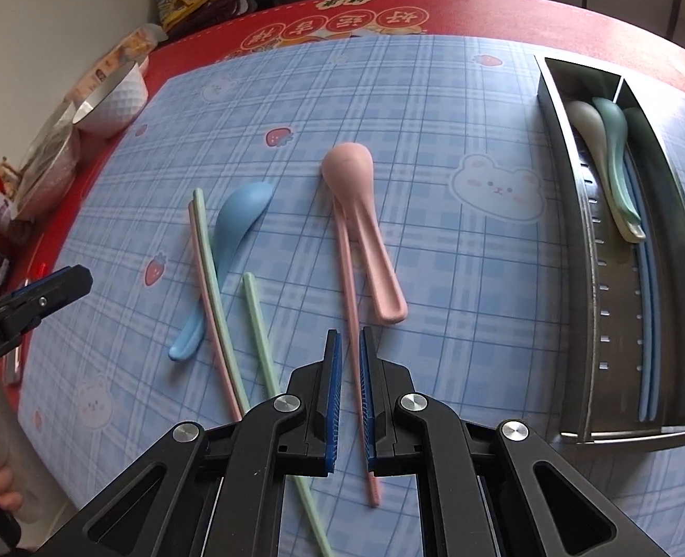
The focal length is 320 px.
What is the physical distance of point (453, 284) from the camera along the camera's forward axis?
175 mm

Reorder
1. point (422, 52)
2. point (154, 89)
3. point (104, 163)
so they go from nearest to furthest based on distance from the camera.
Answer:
point (422, 52)
point (104, 163)
point (154, 89)

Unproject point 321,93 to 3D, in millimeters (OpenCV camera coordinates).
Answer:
(-21, -178, 274)

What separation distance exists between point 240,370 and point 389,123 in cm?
21.3

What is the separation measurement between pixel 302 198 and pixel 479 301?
0.141 metres

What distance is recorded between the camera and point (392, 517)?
135 millimetres

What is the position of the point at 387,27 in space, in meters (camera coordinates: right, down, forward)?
(0.055, -0.310, 0.309)

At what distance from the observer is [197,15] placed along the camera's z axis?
1.833 feet

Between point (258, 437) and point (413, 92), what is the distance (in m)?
0.281

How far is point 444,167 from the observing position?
20.7 centimetres

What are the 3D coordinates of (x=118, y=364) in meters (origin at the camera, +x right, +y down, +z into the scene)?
(-0.189, 0.075, 0.217)

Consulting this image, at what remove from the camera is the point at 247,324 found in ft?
0.655

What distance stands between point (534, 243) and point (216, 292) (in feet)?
0.671

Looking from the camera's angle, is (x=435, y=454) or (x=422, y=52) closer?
(x=435, y=454)

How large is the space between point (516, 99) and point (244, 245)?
10.07 inches

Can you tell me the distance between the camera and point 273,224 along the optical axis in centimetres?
22.5

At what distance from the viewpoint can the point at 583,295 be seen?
0.124 meters

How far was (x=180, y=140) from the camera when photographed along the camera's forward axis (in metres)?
0.312

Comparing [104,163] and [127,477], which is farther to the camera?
[104,163]

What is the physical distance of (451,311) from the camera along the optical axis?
0.559ft

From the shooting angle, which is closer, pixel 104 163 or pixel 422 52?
pixel 422 52

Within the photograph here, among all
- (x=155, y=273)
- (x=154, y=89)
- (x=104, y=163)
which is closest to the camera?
(x=155, y=273)
